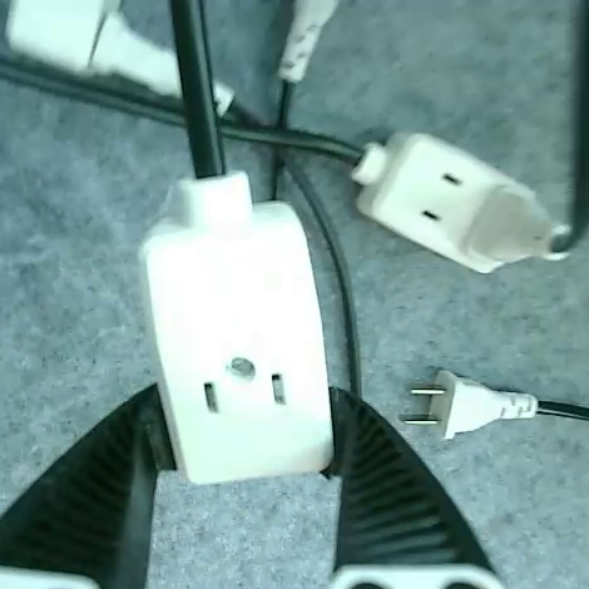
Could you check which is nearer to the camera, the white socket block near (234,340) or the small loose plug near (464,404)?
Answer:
the white socket block
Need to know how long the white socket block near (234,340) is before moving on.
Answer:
approximately 2.3 in
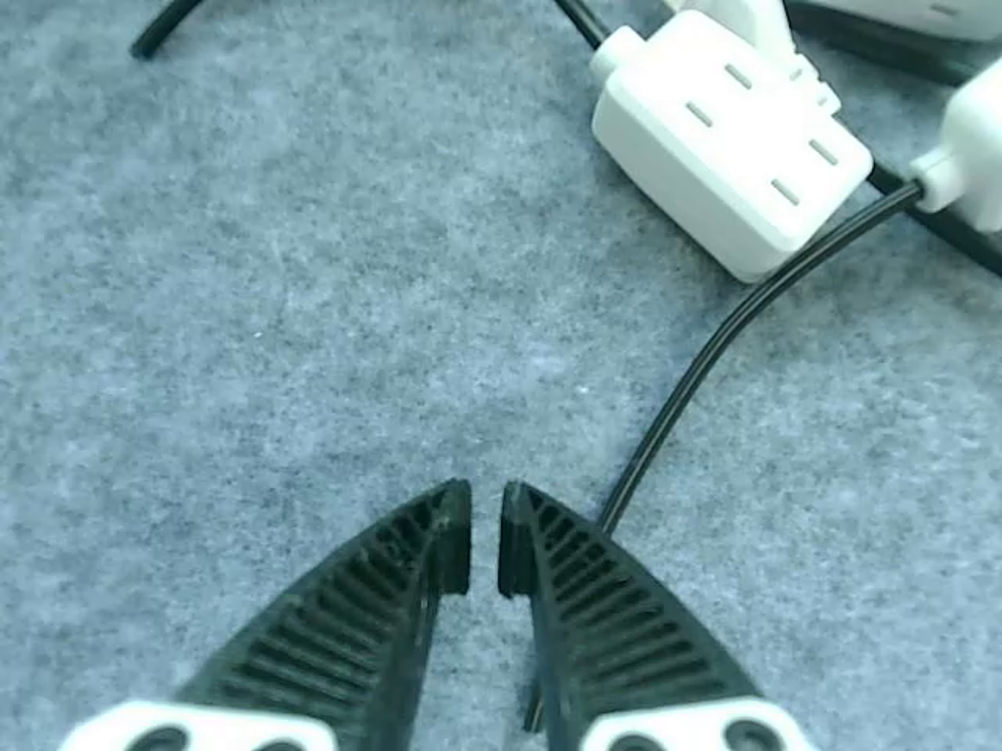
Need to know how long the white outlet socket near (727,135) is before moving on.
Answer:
approximately 2.2 in
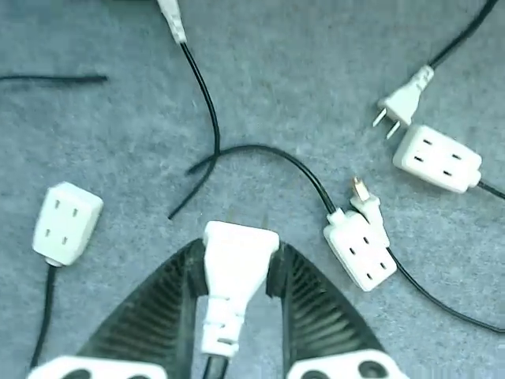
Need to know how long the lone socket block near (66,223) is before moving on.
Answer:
approximately 2.3 in
